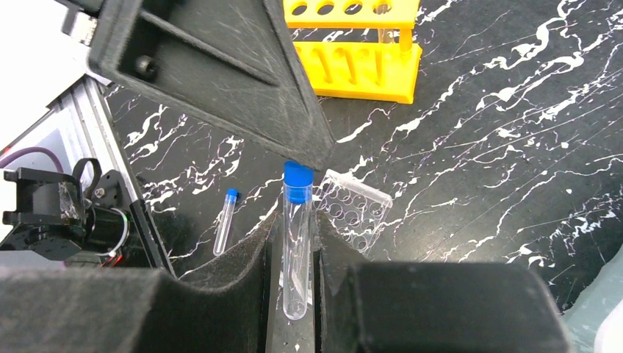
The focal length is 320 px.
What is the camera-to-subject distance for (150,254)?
0.42 metres

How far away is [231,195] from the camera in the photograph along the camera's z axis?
40.4cm

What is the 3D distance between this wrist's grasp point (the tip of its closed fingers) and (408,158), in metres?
0.25

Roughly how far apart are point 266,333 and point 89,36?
11.6 cm

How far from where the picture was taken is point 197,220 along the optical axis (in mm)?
419

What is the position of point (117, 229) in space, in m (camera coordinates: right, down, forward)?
(-0.256, 0.066, 0.416)

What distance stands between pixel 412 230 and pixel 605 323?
0.17m

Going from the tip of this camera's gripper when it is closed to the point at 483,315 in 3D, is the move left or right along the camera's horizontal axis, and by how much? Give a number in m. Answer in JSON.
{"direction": "right", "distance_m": 0.024}

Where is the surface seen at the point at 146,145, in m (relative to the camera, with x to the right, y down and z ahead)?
(-0.254, -0.052, 0.487)

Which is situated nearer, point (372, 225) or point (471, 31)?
point (372, 225)

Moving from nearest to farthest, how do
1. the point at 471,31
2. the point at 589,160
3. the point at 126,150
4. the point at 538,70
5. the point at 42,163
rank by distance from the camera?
the point at 589,160
the point at 538,70
the point at 471,31
the point at 126,150
the point at 42,163

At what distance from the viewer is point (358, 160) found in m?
0.38

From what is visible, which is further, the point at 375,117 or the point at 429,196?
the point at 375,117

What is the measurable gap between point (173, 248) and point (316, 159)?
360 millimetres

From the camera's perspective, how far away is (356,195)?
36.7 cm

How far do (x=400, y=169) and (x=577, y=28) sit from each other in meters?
0.25

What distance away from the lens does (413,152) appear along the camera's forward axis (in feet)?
1.20

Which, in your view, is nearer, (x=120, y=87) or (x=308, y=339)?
(x=308, y=339)

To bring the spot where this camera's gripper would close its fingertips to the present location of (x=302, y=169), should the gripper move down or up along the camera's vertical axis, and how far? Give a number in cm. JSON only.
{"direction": "up", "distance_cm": 2.2}

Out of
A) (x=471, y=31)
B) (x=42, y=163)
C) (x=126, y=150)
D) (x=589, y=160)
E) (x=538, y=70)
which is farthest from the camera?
(x=42, y=163)

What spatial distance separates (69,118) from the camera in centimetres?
56.2

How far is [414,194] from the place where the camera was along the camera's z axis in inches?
13.77

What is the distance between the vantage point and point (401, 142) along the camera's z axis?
37.3 cm

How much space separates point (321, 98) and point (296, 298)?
306mm

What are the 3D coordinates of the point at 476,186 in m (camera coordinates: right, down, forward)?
(0.174, 0.007, 0.335)

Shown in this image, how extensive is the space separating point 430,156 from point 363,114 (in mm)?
97

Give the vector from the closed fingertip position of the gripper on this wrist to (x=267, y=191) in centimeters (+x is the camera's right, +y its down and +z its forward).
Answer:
(-4.9, -0.3, 25.4)
